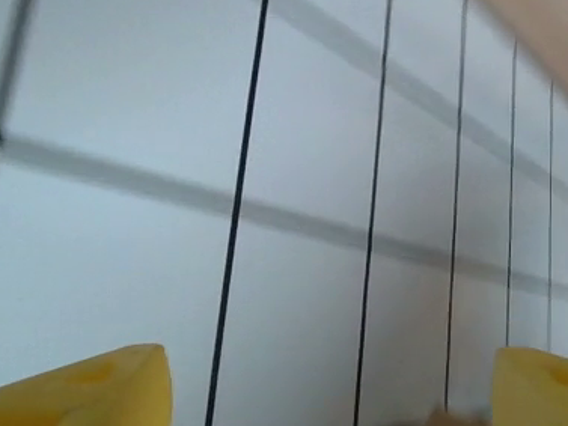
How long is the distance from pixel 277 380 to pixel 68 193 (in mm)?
126

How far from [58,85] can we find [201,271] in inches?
3.42

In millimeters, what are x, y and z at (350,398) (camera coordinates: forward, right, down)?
(305, 34, 92)

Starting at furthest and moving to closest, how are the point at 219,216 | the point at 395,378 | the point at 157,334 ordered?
the point at 395,378, the point at 219,216, the point at 157,334

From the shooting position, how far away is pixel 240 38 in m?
0.250

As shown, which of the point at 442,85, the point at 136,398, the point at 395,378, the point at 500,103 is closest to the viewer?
the point at 136,398

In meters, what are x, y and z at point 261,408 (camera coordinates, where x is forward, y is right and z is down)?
(0.258, -0.009, 0.081)

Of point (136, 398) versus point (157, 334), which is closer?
point (136, 398)

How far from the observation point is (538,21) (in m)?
0.513

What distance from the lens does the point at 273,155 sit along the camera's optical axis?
265 mm

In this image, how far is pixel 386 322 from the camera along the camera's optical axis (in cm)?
33.2

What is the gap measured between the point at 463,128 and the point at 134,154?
0.272 m

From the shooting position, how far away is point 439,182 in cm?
38.3

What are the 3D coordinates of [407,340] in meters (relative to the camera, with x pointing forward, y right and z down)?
(0.349, 0.072, 0.074)

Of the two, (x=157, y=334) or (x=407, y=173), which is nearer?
(x=157, y=334)

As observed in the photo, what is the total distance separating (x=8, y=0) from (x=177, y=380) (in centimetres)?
14.0

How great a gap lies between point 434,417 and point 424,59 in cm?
22.0

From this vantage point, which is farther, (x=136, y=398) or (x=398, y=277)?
(x=398, y=277)

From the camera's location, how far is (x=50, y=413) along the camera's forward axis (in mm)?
76

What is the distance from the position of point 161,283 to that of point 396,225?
6.48 inches

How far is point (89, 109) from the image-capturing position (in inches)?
7.84

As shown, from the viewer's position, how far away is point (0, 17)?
0.177m

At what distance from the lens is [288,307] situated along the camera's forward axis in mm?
272
